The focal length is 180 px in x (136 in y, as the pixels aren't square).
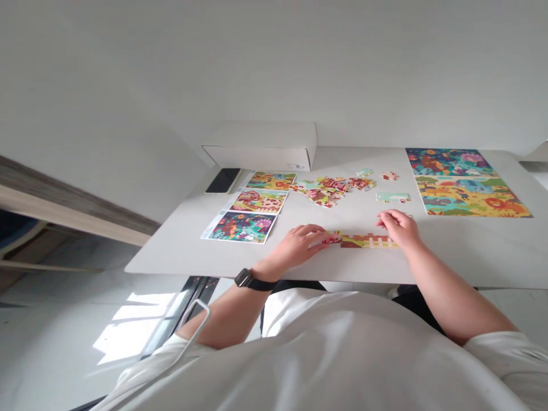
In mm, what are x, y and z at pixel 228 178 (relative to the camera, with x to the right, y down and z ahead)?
(-160, -138, 811)

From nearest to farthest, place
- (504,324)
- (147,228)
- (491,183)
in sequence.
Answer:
(504,324), (491,183), (147,228)

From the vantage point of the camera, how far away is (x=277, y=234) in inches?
20.80

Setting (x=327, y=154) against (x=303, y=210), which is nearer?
(x=303, y=210)

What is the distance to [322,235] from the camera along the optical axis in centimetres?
41.8

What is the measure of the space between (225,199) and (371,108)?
0.73 m

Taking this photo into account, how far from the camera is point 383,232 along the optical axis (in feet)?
1.40

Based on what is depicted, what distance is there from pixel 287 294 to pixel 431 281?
0.41 m

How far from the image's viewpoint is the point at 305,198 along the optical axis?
23.32 inches

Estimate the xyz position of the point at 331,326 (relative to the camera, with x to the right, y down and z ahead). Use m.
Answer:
(0.097, 0.287, 0.295)

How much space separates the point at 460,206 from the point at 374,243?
343mm

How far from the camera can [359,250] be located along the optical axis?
0.42 m

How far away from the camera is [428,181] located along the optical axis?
509 mm

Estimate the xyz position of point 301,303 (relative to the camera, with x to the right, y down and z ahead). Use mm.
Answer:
(72, 365, 494)

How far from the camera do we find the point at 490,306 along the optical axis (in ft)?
0.66

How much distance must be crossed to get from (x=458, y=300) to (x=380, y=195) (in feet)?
1.33

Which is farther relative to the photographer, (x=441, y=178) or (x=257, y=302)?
(x=441, y=178)

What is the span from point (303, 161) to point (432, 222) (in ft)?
1.74

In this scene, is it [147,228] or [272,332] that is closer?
[272,332]

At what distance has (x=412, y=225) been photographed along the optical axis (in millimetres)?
336

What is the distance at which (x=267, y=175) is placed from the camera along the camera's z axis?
2.382 ft

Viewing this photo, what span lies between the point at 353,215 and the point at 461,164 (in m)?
0.56

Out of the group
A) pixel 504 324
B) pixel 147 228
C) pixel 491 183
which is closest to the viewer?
pixel 504 324
